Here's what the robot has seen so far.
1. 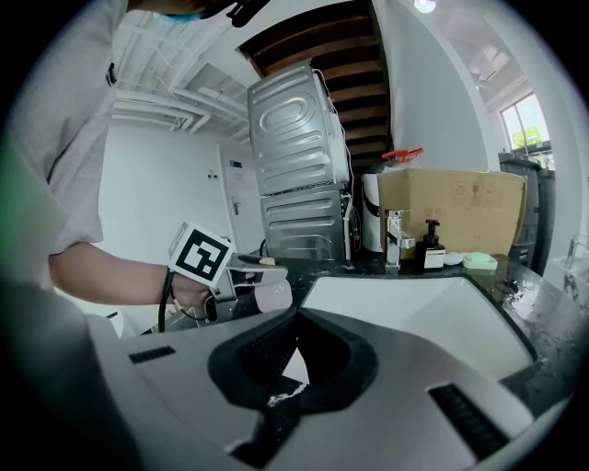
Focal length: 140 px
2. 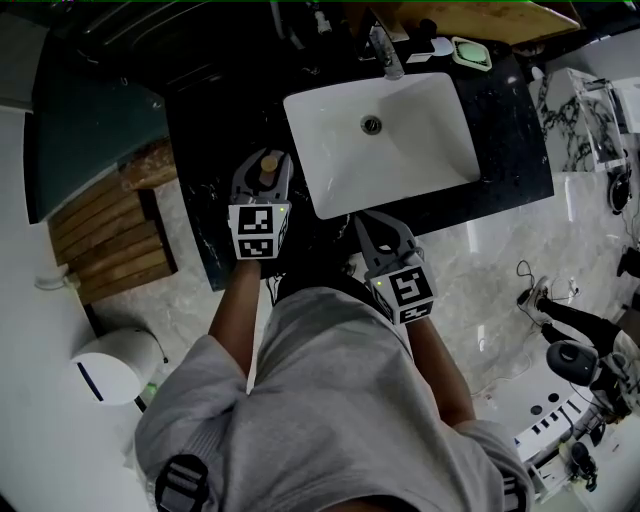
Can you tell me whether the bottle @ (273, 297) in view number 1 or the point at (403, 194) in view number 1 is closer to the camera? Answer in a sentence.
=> Between the bottle @ (273, 297) in view number 1 and the point at (403, 194) in view number 1, the one that comes first in depth is the bottle @ (273, 297) in view number 1.
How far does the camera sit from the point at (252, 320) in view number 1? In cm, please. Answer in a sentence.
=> Judging by eye, the point at (252, 320) in view number 1 is 8 cm from the camera.
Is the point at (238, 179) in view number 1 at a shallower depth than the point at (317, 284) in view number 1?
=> no
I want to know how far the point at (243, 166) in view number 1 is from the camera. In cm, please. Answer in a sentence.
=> The picture puts the point at (243, 166) in view number 1 at a depth of 248 cm.
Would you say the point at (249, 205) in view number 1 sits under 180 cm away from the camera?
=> no
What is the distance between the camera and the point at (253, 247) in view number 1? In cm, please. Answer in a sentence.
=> The point at (253, 247) in view number 1 is at a depth of 279 cm.
